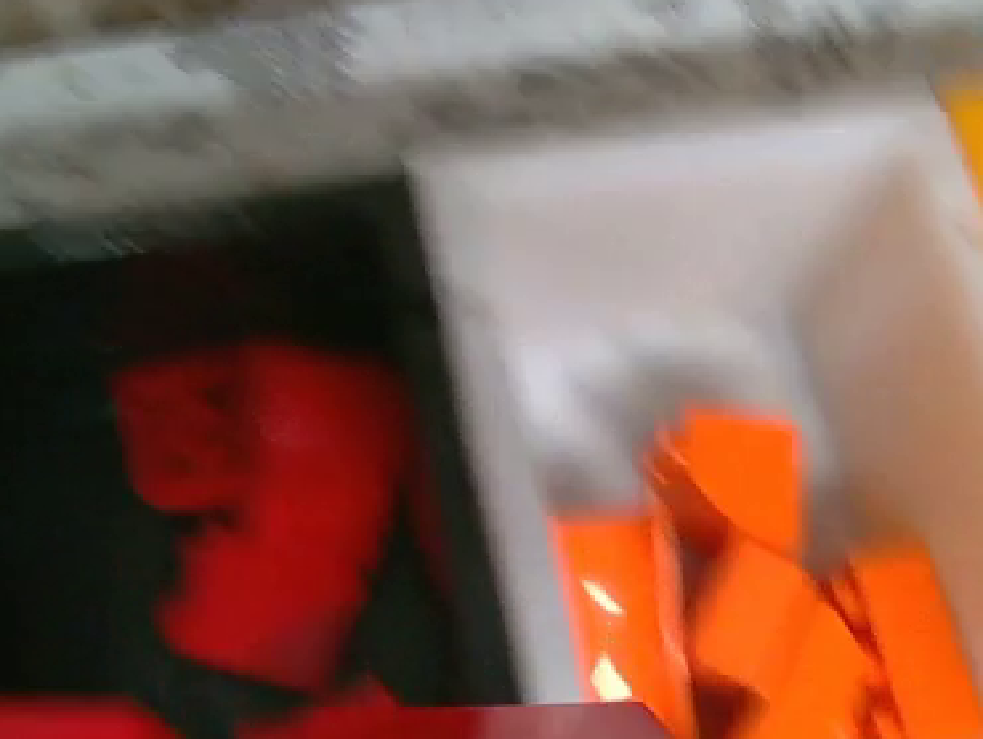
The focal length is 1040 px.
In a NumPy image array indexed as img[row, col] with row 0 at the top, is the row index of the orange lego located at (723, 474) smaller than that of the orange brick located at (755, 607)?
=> yes
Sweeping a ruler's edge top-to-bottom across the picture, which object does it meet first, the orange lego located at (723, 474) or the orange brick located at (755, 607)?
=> the orange lego
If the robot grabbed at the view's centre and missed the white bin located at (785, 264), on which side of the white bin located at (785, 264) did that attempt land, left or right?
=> left
